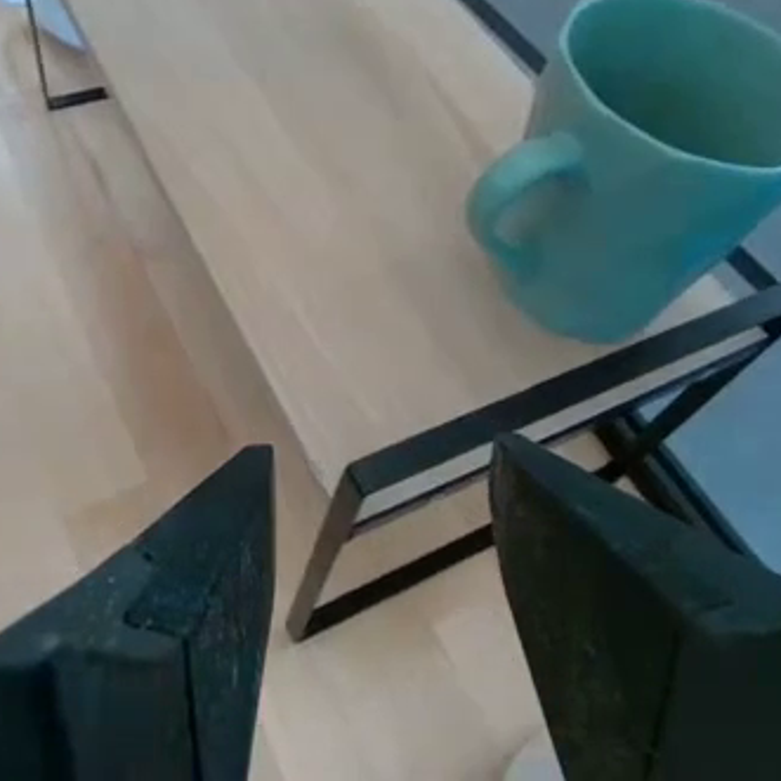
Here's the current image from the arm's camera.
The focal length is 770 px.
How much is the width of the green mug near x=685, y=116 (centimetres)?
7.8
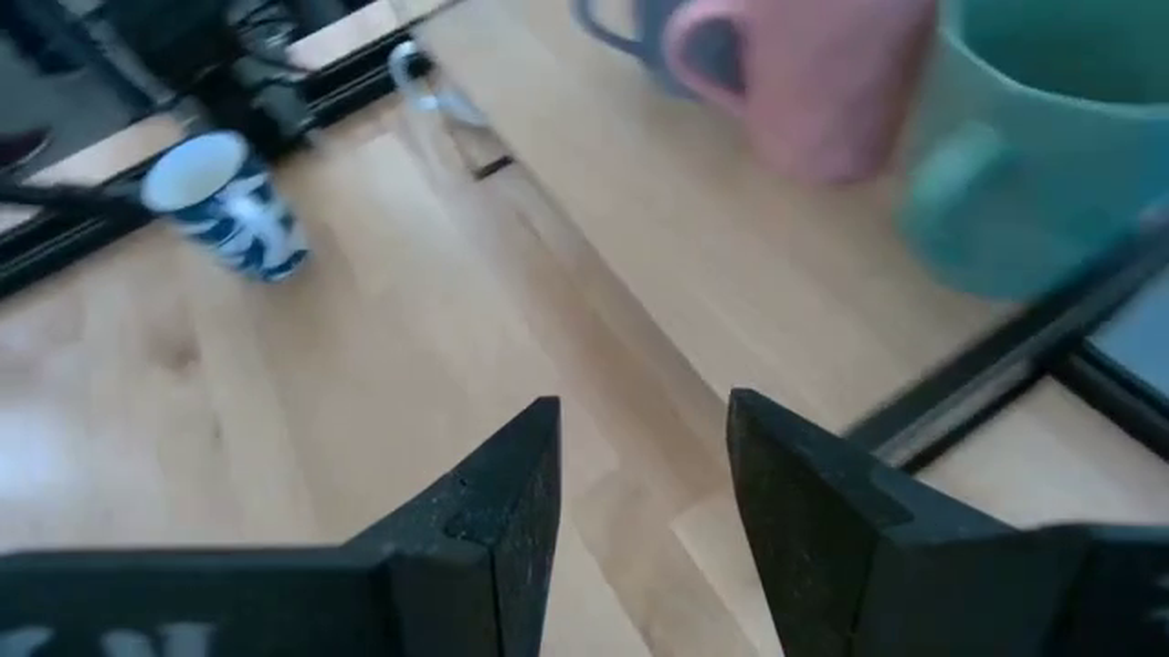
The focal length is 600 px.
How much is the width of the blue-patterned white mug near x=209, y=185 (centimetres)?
7.5
